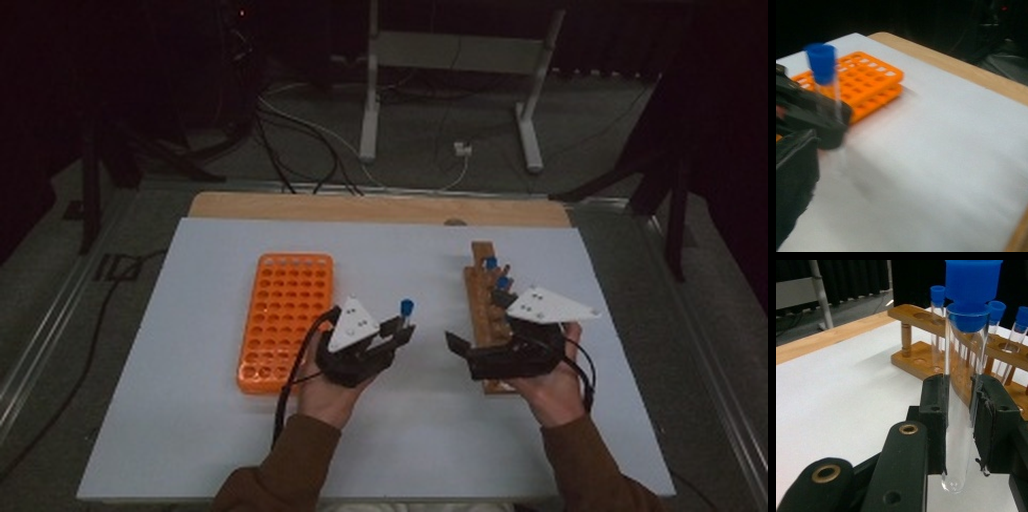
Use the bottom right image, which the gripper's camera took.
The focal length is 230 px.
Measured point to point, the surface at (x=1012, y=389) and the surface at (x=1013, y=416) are 233 millimeters apart.
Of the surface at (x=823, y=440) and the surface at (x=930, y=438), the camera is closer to the surface at (x=930, y=438).
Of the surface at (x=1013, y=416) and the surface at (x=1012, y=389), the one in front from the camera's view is the surface at (x=1013, y=416).
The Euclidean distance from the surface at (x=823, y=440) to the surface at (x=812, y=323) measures 1911 millimeters.
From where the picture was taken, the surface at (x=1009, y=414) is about 70 millimeters away.
